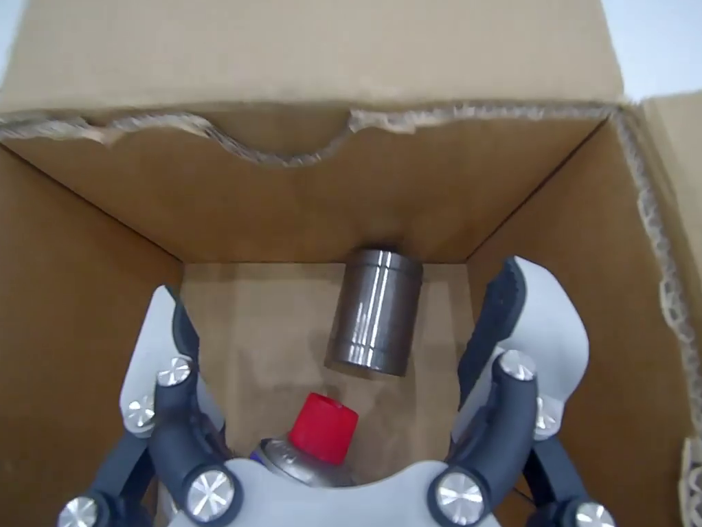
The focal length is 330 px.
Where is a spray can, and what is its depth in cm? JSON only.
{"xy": [309, 456], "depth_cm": 16.9}
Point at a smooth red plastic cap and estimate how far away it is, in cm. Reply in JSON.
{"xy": [324, 426], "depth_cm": 17.6}
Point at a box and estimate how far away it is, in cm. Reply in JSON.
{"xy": [220, 108], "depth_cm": 10.9}
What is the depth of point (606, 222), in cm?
11.3
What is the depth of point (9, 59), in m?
0.114
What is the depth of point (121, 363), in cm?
18.1
